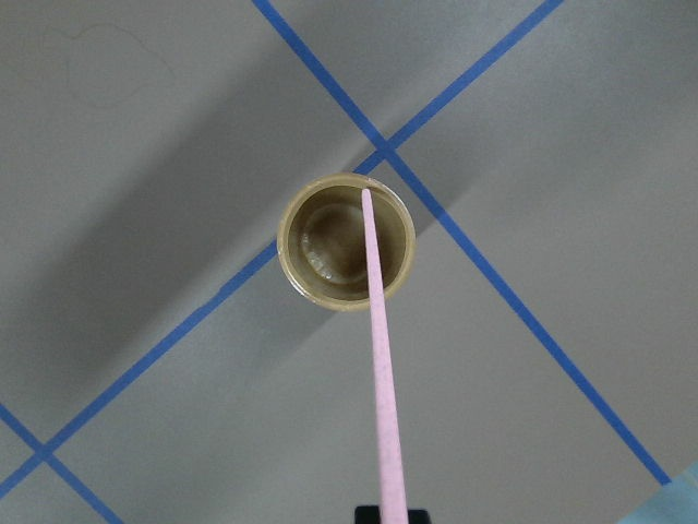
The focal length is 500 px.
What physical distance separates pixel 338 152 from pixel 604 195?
0.23 meters

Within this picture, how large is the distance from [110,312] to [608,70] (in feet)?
1.51

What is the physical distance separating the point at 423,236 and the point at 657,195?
201mm

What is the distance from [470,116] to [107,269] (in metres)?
0.33

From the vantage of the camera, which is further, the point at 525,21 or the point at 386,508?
the point at 525,21

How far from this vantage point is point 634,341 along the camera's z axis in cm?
44.4

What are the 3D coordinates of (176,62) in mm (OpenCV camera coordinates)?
(-140, -159, 404)

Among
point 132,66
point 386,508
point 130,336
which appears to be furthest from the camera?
point 130,336

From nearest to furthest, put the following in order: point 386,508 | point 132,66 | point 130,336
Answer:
point 386,508, point 132,66, point 130,336

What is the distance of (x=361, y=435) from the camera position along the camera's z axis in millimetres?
451

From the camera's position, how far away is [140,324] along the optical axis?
1.417ft

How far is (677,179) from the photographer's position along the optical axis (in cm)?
42.6

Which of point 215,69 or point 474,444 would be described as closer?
point 215,69

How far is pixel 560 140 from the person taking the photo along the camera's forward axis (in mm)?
419

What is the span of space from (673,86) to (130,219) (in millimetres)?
464

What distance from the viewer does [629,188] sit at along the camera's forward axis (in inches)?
16.77

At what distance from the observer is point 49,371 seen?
1.424 ft

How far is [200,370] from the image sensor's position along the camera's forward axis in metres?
0.44

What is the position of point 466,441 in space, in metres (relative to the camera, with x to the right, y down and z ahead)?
(0.104, 0.163, 0.454)

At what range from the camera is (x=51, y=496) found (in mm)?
449

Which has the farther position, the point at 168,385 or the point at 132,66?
the point at 168,385

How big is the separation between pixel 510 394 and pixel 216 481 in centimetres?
27.5

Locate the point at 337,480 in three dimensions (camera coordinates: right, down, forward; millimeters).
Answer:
(-12, 199, 456)
